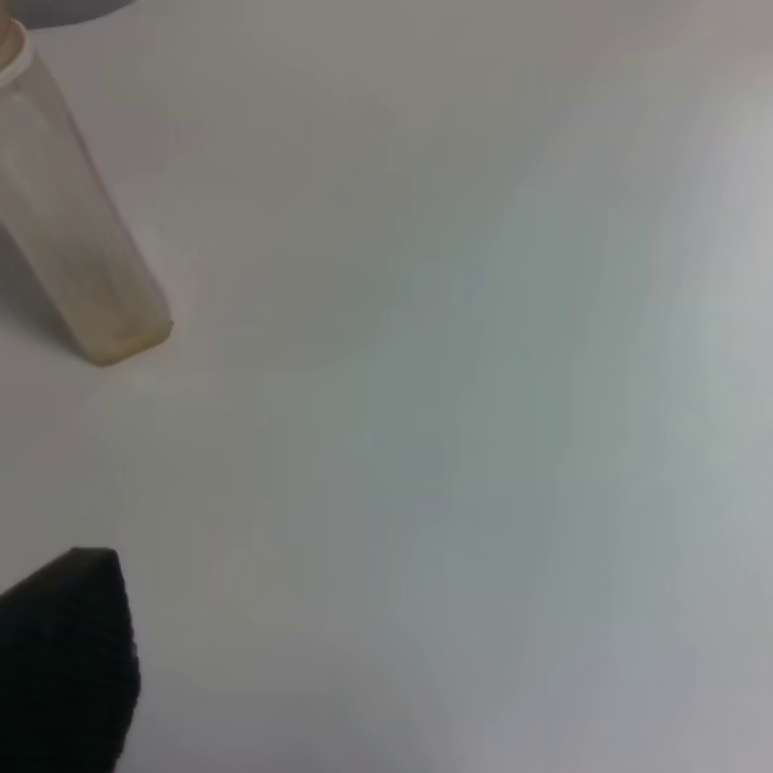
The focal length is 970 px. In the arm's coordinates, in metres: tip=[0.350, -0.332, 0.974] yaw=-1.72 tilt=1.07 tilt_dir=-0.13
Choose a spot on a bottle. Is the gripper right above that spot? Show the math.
Bottle: at (58, 213)
Spot straight below the gripper: below the picture
Error right in the picture: about -0.211 m
Error up in the picture: about 0.288 m
Picture right, in the arm's axes = (cos(yaw), sin(yaw)) = (cos(-1.72), sin(-1.72)) = (-0.149, -0.989)
Picture up, in the arm's axes = (-sin(yaw), cos(yaw)) = (0.989, -0.149)
Move = error right * picture right + error up * picture up = -0.211 * (-0.149, -0.989) + 0.288 * (0.989, -0.149) = (0.316, 0.166) m
New position = tip + move = (0.350, -0.332) + (0.316, 0.166) = (0.666, -0.166) m
Length of the move = sqrt(0.316^2 + 0.166^2) = 0.357 m
Lined up (within 0.02 m)? 0.357 >= 0.02, so no
